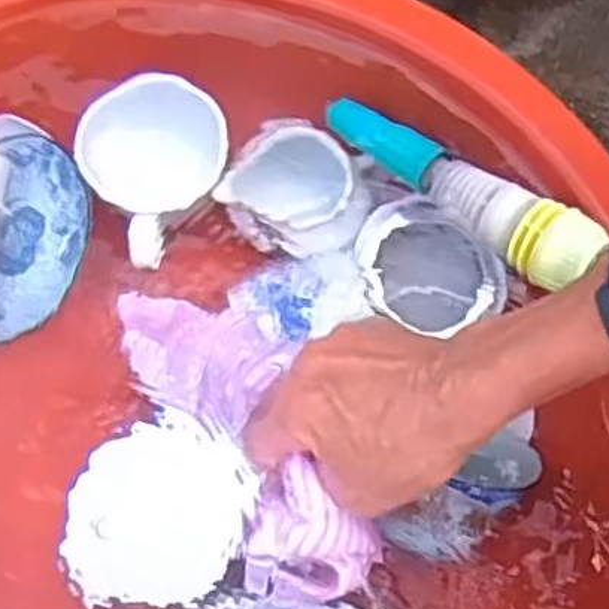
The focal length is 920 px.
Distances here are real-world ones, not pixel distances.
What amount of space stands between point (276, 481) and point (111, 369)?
0.09 metres

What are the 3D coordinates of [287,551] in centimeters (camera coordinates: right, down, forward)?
(-0.8, 11.5, 42.8)

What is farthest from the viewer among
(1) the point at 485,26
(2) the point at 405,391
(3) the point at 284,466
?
(1) the point at 485,26

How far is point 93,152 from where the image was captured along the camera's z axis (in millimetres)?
509

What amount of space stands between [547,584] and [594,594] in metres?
0.02

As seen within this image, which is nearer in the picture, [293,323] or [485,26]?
[293,323]

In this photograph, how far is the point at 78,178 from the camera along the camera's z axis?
1.678ft

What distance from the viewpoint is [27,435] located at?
45.6cm

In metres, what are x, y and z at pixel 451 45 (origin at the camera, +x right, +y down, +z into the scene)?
(0.081, -0.141, 0.507)

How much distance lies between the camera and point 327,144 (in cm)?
52.8

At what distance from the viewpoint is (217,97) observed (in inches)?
20.76

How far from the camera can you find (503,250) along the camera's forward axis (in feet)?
1.55

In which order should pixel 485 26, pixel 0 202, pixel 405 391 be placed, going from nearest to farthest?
pixel 405 391 → pixel 0 202 → pixel 485 26

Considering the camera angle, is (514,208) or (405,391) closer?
(405,391)

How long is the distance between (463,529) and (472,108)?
22.5 centimetres

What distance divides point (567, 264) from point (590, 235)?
19mm

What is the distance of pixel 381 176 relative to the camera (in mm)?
513

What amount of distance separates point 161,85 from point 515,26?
0.28 m

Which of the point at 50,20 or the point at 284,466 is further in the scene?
the point at 50,20

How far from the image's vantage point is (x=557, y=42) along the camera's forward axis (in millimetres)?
661

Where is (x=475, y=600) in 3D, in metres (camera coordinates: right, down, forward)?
(0.082, 0.142, 0.436)

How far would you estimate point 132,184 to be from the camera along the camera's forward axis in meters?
0.52

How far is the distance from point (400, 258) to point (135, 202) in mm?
152
